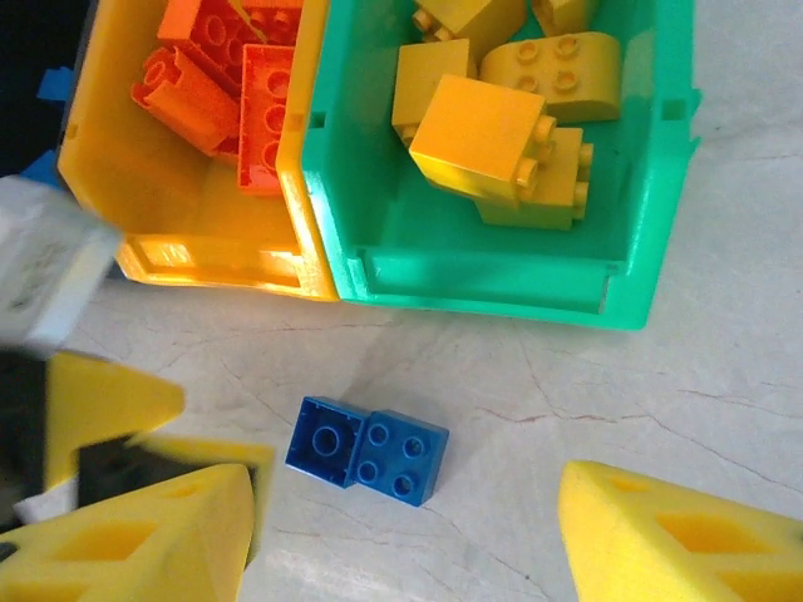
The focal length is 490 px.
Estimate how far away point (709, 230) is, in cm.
19.9
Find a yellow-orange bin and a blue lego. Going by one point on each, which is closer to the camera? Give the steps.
Yellow-orange bin: at (171, 191), depth ≈ 26.1 cm
Blue lego: at (328, 435), depth ≈ 22.0 cm
Depths: 22.0 < 26.1
Closer: blue lego
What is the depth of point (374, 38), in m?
0.20
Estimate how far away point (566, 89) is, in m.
0.20
